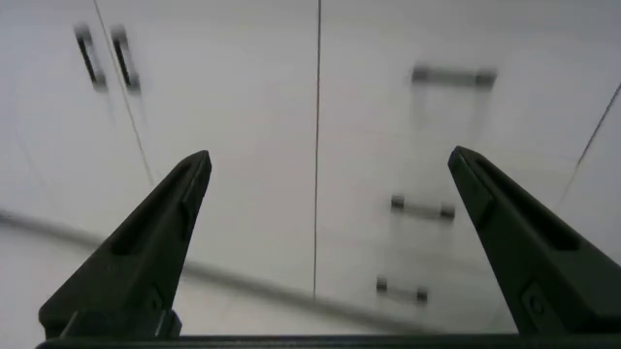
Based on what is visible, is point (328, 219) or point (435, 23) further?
point (328, 219)

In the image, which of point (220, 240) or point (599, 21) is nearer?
point (599, 21)

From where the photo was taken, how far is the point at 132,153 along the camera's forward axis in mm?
676

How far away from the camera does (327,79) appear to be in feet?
1.580

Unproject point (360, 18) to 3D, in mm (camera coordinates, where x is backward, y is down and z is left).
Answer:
(-427, -221, -69)

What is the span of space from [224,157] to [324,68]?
263 millimetres

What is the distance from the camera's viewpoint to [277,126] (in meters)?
0.545

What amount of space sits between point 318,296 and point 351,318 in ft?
0.416

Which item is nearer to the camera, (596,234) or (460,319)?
(596,234)

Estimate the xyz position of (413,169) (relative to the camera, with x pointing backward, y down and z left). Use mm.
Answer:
(-515, -19, -170)

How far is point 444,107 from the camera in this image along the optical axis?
45.5 centimetres

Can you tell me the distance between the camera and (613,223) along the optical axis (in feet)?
1.546

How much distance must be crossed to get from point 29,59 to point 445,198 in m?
0.850

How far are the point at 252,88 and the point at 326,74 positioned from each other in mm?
129

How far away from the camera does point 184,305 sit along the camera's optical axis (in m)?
0.829

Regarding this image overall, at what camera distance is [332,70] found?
472 millimetres

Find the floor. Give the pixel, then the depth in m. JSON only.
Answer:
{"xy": [243, 310], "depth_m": 0.817}

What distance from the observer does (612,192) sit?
0.450 m
